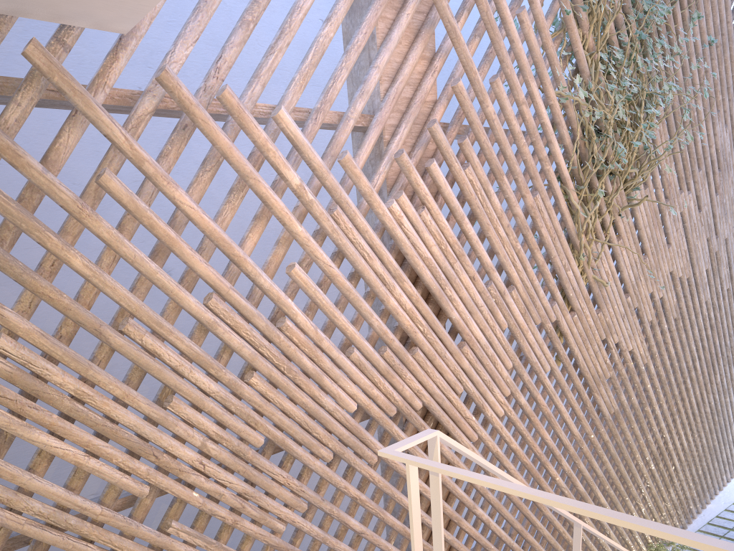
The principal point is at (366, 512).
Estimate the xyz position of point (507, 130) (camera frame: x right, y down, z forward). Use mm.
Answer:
(483, -1318, 2033)

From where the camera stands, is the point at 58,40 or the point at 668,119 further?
the point at 668,119

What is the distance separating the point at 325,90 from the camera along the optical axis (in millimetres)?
1441

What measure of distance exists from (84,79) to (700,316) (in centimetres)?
345

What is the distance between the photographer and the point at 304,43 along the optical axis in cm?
287

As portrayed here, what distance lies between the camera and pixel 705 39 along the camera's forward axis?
278 cm

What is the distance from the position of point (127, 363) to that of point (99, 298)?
29 centimetres

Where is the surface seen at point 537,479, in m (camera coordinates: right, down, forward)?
(0.74, -0.14, 2.56)

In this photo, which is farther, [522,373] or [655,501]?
[655,501]

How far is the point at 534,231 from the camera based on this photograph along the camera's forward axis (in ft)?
7.24

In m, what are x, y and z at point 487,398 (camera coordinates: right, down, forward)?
(0.43, -0.41, 2.13)

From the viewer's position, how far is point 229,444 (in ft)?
4.54

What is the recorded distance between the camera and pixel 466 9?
170 cm

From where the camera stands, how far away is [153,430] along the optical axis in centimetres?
124

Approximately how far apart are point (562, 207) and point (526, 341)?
0.51 meters

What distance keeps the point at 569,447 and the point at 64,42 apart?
2.28 metres

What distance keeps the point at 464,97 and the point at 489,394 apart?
0.89 metres

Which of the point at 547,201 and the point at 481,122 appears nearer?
the point at 481,122

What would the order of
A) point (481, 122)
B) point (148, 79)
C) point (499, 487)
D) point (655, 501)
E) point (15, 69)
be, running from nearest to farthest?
1. point (499, 487)
2. point (481, 122)
3. point (15, 69)
4. point (148, 79)
5. point (655, 501)

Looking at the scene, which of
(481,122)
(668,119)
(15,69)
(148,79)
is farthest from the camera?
(668,119)

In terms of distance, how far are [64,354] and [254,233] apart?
55 centimetres

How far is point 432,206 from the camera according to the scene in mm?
1698

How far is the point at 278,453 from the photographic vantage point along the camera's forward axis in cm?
340
